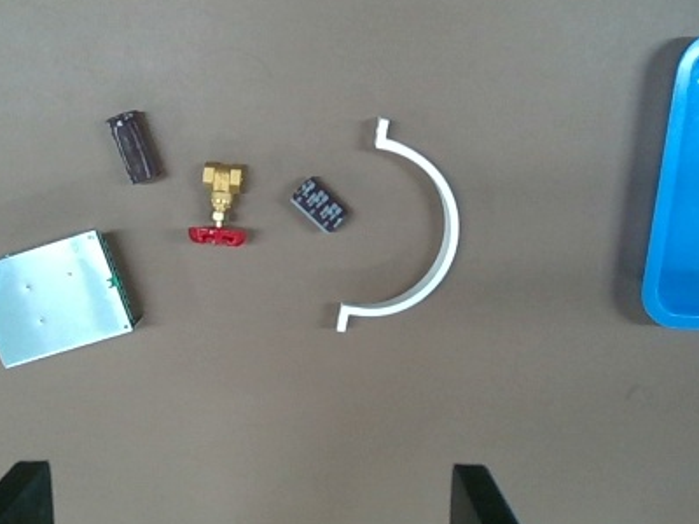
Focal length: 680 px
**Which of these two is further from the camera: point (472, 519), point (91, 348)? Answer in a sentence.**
My answer is point (91, 348).

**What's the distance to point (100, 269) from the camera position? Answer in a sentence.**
It's 59.1 centimeters away.

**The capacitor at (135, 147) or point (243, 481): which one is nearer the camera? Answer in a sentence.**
That's the capacitor at (135, 147).

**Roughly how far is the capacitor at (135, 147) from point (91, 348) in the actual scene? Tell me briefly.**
Just about 20.5 centimeters.

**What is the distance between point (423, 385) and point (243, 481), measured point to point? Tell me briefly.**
About 20.7 centimeters.

